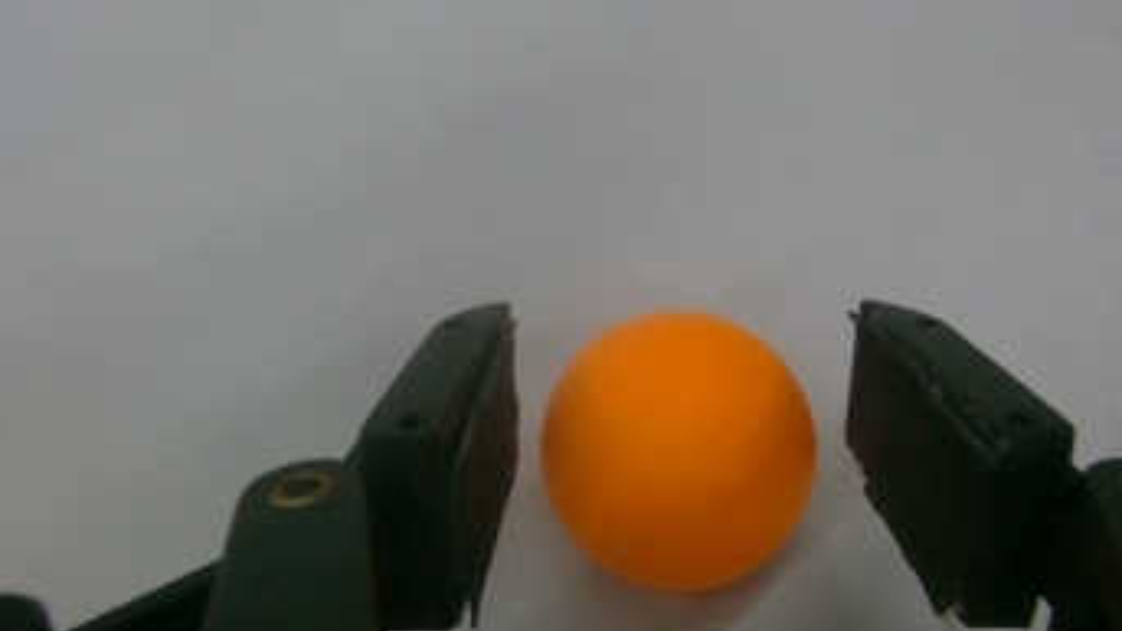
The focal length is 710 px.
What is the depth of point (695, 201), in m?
0.150
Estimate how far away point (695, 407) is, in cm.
9.2
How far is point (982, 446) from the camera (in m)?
0.068
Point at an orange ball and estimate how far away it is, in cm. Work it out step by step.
Location: (678, 436)
Edge pixels: (680, 315), (680, 590)
Size in pixels = 590 − 315 = 275 px
Physical size ≈ 3.8 cm
Distance from the camera = focal length × physical size ÷ size in pixels = 710 × 3.8 ÷ 275 = 9.8 cm
